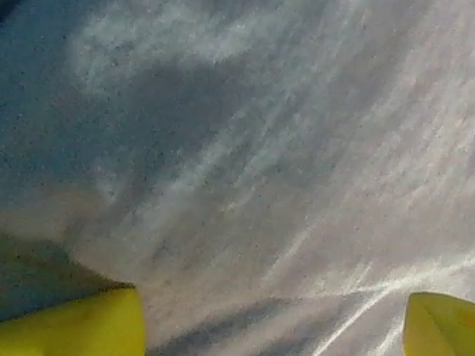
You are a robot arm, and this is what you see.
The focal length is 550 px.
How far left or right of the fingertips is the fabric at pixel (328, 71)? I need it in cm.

From here, 1.1 cm right.

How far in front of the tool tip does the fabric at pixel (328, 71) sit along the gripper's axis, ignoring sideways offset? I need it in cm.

Approx. 3.3 cm.

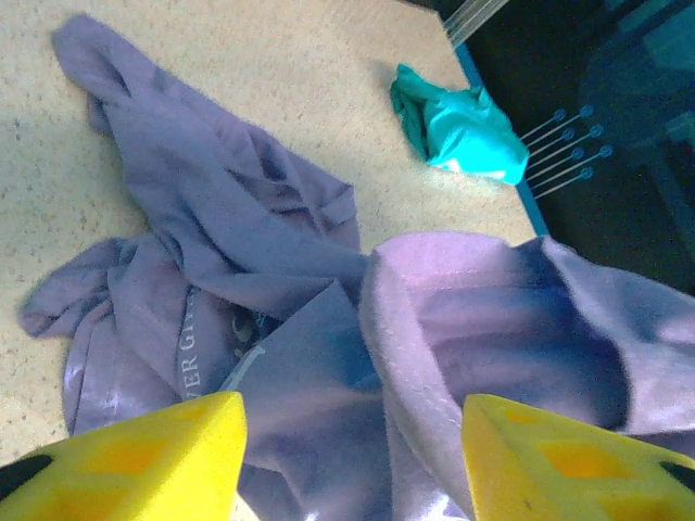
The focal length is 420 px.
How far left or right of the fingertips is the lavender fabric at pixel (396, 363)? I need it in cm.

From here, 1.2 cm right.

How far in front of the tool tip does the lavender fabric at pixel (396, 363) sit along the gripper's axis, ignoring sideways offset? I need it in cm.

Approx. 2.4 cm.

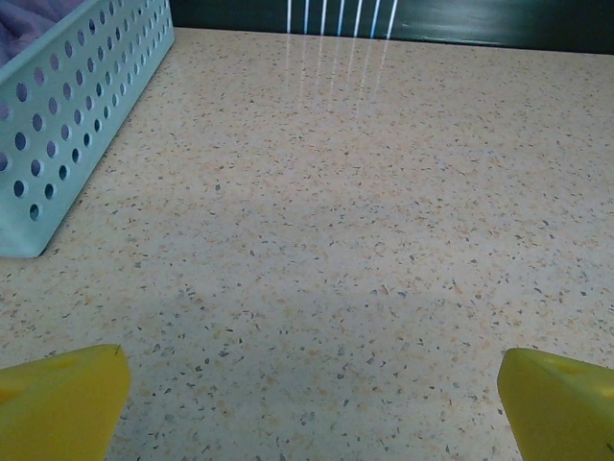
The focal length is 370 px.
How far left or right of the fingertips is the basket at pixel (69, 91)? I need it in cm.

From here, 13.1 cm left.

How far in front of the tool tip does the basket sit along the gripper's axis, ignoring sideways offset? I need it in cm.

Approx. 14.0 cm.

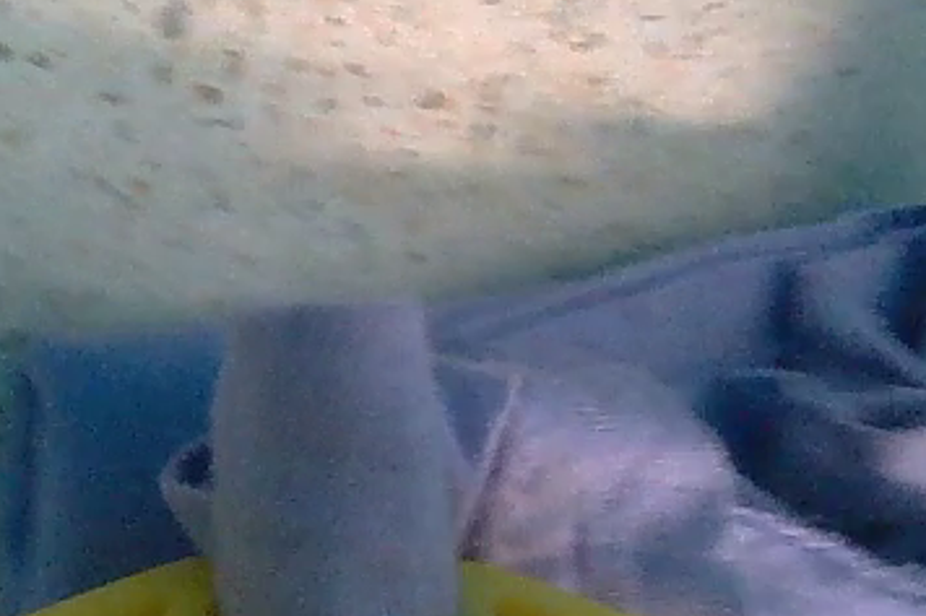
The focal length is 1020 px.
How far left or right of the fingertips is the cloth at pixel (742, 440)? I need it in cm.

From here, 6.9 cm right.

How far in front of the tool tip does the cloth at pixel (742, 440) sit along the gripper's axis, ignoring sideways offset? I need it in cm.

Approx. 6.9 cm.

